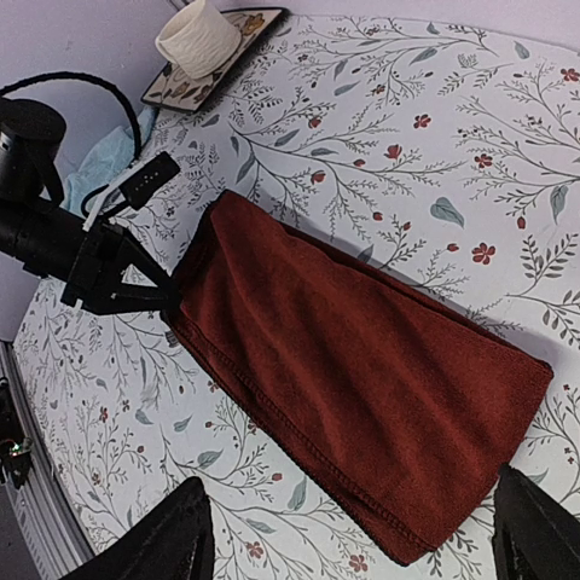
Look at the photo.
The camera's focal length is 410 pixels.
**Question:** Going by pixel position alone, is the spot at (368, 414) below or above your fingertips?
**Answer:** above

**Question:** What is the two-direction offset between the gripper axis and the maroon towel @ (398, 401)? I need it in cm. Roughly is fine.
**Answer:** 3 centimetres right, then 9 centimetres down

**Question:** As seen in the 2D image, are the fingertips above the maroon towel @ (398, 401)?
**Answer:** no

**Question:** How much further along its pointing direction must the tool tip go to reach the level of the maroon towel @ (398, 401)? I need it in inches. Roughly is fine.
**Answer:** 6 inches

